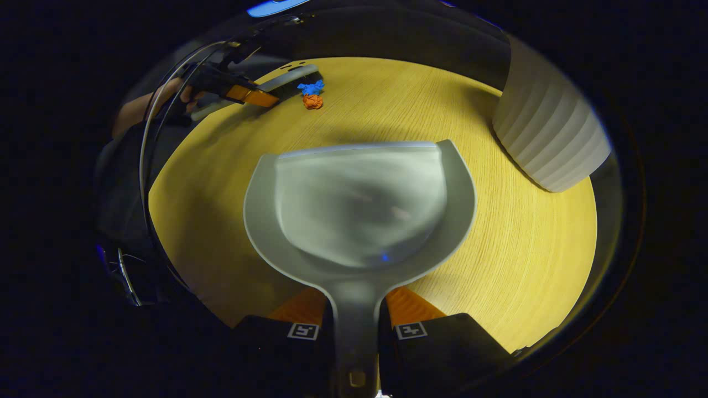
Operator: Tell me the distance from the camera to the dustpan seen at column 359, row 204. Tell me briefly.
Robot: Approximately 16.0 cm.
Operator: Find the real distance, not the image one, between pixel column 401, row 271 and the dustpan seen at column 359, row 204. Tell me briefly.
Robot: roughly 7.5 cm
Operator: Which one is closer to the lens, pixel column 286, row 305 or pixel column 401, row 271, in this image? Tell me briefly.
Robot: Going with pixel column 286, row 305.
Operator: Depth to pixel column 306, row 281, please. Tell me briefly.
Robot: Pixel column 306, row 281 sits about 10.9 cm away.
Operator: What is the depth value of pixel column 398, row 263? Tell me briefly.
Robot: I'd say 13.6 cm.
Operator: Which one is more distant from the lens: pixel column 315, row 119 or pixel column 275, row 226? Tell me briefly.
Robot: Pixel column 315, row 119 is more distant.
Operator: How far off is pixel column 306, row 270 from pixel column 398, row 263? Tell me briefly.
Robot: Roughly 7.6 cm in a straight line.
